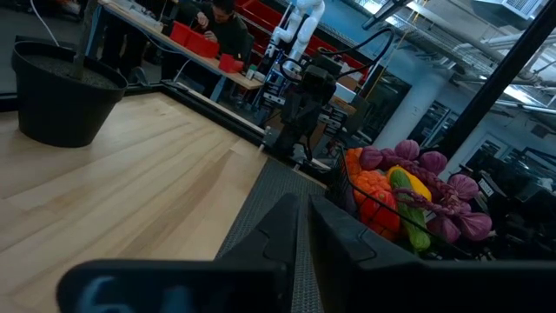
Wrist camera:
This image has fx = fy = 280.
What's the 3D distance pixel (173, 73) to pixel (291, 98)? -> 250.4 centimetres
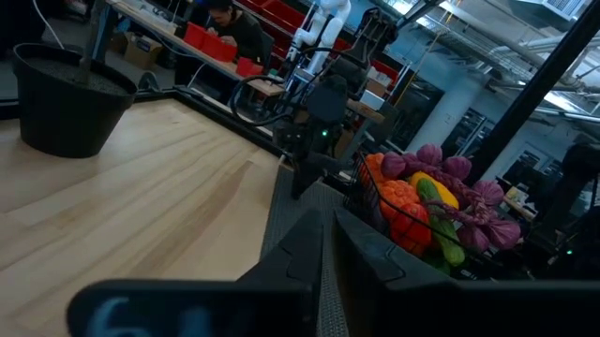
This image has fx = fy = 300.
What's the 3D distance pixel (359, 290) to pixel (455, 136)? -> 513.2 centimetres
